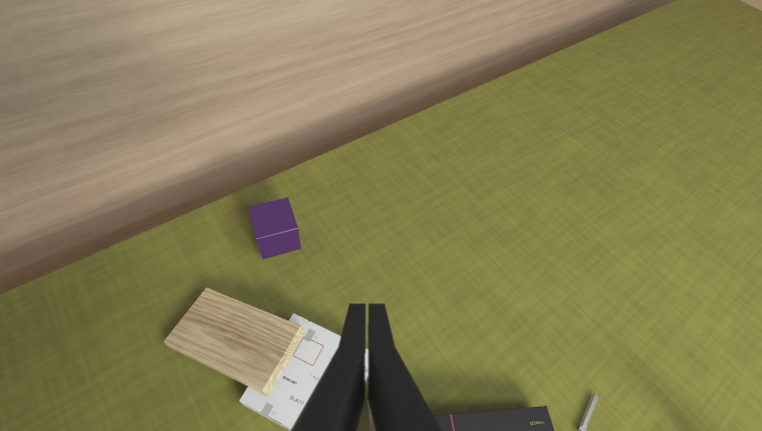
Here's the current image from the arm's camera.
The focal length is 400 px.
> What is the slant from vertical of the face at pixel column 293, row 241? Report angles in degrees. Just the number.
0
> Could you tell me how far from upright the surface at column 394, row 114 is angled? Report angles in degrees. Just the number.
0
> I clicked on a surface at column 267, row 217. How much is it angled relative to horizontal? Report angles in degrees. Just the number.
0
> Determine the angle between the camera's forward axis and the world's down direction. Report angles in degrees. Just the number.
36
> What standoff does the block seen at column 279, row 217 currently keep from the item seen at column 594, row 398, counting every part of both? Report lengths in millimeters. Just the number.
292
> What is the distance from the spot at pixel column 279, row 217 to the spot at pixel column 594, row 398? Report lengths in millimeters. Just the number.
322
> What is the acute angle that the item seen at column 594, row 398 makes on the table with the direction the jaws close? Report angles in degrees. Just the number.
51
